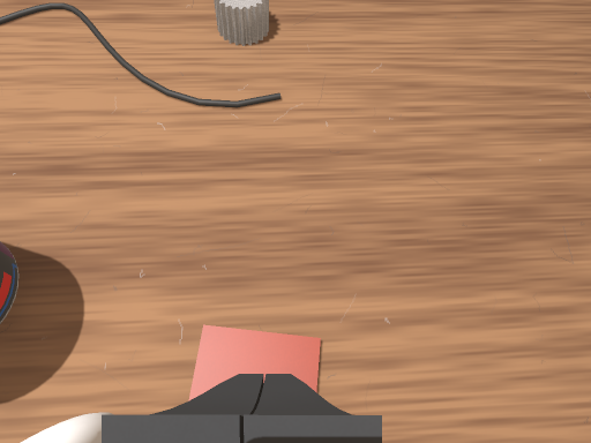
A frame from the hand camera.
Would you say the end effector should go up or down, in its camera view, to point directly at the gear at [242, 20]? up
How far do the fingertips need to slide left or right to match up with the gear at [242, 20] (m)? 0.018 to the left
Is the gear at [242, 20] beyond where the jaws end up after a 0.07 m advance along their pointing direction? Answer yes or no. yes
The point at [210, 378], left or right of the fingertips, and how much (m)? 0.023 to the left
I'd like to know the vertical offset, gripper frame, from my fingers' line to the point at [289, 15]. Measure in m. 0.173 up
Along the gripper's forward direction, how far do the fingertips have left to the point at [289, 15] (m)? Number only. 0.122
